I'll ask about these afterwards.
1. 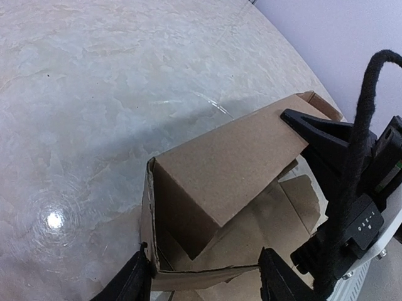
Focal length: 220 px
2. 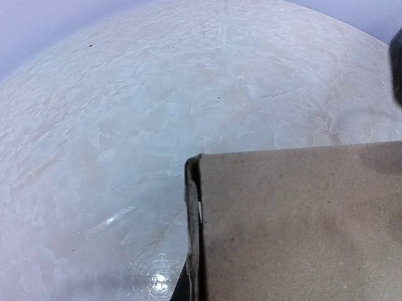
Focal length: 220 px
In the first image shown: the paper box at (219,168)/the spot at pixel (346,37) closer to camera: the paper box at (219,168)
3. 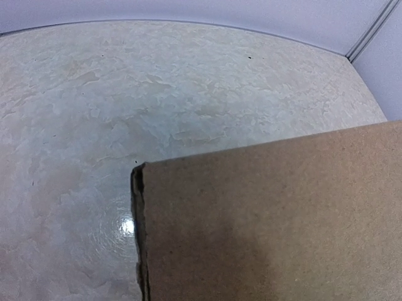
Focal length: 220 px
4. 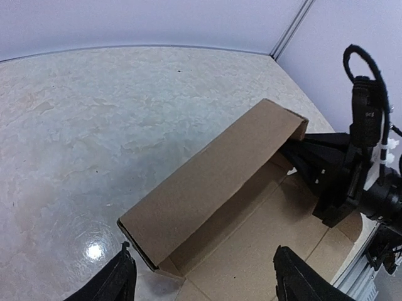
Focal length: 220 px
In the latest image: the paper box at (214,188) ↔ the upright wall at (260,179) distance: 4 in
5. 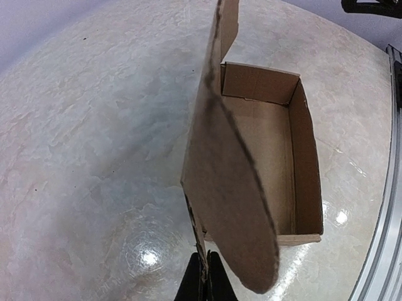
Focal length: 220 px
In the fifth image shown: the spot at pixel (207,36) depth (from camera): 14 in
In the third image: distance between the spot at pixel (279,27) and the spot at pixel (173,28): 13 in
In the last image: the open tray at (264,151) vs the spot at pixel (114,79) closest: the open tray at (264,151)
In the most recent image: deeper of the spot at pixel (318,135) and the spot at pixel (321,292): the spot at pixel (318,135)
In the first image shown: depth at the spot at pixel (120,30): 11 in
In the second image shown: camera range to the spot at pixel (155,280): 5 in
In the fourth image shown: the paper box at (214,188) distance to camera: 6 in
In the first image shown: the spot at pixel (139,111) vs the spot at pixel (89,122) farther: the spot at pixel (139,111)
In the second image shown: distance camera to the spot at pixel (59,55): 13 in
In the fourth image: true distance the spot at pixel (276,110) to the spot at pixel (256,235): 5 in
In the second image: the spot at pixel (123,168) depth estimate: 7 in
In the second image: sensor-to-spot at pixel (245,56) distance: 10 in
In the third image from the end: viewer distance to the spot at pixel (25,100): 11 in
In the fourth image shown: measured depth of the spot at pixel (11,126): 11 in
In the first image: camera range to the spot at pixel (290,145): 6 in
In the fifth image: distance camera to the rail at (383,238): 7 in
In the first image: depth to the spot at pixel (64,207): 6 in
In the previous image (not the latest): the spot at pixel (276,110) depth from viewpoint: 8 in
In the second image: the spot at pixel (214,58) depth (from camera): 10 in
